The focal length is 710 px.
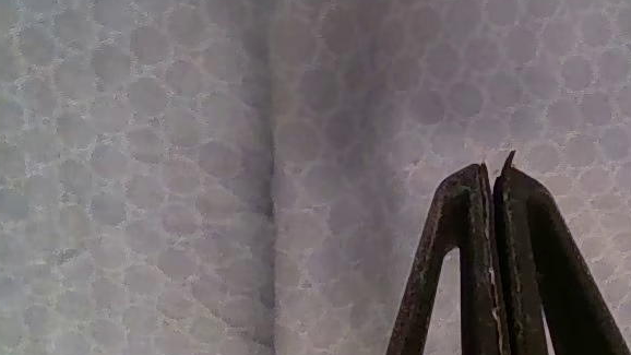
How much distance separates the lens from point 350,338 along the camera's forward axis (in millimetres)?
142

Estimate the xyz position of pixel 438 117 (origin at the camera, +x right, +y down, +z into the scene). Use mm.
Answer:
(23, -11, 133)

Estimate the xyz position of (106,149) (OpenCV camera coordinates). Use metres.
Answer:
(-0.038, -0.005, 0.140)

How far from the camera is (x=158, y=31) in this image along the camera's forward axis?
5.20 inches

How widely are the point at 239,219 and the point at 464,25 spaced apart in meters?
0.056

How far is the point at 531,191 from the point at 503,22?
3.7 cm

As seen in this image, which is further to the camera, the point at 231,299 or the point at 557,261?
the point at 231,299

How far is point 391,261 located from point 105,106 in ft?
0.198

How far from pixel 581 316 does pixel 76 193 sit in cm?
9.7

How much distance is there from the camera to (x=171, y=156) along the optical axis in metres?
0.139

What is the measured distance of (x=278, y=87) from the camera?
127mm

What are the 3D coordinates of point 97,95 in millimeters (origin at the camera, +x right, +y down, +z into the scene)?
(-39, -15, 137)

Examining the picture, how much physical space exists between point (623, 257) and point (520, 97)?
44 millimetres

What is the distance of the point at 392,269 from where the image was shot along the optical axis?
0.459 ft

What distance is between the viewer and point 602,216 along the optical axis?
140mm

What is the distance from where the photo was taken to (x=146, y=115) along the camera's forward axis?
0.137 metres

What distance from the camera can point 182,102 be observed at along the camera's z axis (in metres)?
0.136

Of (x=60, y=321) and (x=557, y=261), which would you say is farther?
(x=60, y=321)

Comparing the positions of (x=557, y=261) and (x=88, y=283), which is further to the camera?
(x=88, y=283)

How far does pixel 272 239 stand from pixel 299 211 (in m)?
0.012

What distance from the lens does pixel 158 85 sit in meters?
0.135
